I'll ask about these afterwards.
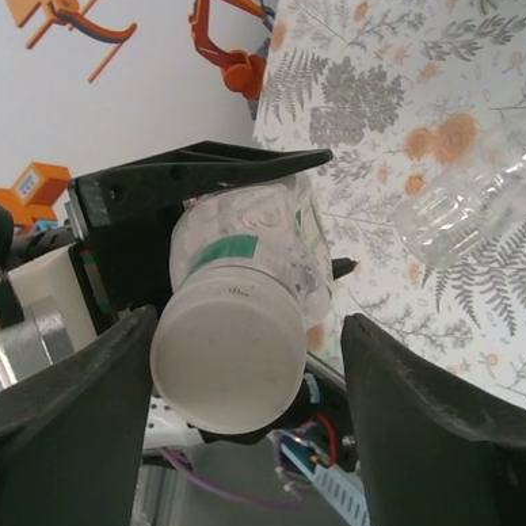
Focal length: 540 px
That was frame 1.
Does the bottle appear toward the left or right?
right
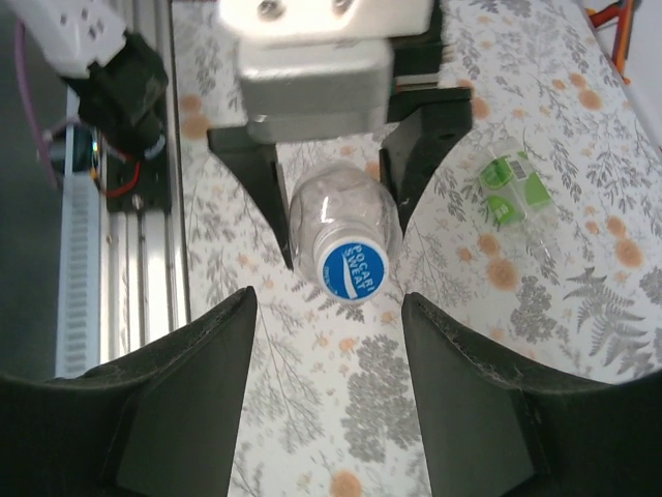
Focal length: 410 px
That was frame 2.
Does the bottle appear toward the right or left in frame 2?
right
